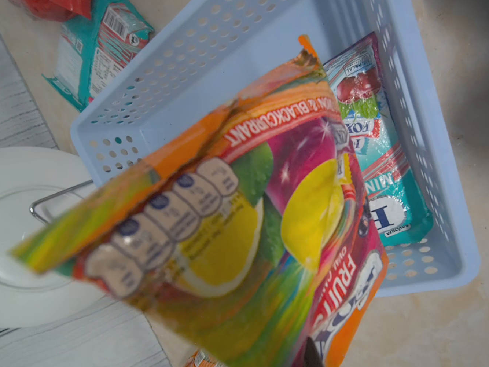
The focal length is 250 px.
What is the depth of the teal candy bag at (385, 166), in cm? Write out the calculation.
Real size ≈ 16.2 cm
Opposite edges: (349, 48), (409, 243)
Apparent size = √((409 - 349)² + (243 - 48)²) = 204 px
Distance = focal length × real size / apparent size = 250 × 16.2 / 204 = 19.9 cm
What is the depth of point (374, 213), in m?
0.213
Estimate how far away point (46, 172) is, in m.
0.275
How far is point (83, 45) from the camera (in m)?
0.304
